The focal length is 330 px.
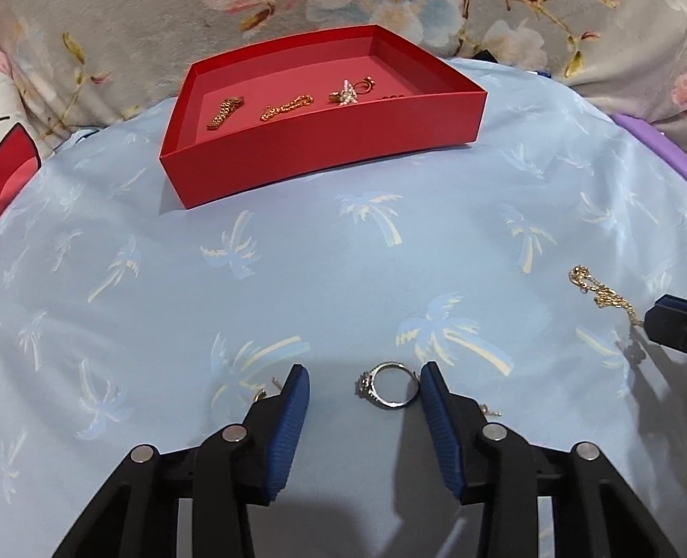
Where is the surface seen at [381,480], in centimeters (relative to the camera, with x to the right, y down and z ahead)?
(1.3, 7.2, 9.9)

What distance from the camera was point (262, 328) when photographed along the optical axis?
5.74 inches

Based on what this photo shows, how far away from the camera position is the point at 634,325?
12.9cm

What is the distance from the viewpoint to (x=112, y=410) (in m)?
0.116

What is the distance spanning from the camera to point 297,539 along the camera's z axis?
0.085 m

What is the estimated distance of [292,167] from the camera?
0.711 feet

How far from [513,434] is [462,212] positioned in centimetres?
15.5

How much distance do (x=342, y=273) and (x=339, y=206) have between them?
0.057 m

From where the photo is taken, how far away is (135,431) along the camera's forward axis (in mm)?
110

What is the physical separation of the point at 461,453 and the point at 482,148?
0.841 feet

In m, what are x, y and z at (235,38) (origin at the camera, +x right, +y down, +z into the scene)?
(-0.156, -0.338, 0.345)

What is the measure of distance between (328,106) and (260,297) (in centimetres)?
22.2

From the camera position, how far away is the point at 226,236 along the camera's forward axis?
191mm

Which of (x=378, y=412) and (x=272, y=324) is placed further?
(x=272, y=324)

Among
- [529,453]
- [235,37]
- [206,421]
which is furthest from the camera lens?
[235,37]

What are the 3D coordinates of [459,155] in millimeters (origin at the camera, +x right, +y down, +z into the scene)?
(94, -102, 240)

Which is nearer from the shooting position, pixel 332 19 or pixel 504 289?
pixel 504 289

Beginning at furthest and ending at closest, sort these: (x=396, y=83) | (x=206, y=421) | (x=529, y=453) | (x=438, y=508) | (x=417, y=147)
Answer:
(x=396, y=83)
(x=417, y=147)
(x=206, y=421)
(x=438, y=508)
(x=529, y=453)

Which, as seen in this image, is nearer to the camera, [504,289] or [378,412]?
[378,412]

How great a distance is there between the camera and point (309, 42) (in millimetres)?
330

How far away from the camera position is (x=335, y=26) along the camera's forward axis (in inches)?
13.98

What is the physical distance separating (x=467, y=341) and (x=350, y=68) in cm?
35.6

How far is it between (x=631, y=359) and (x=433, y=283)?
0.121 meters
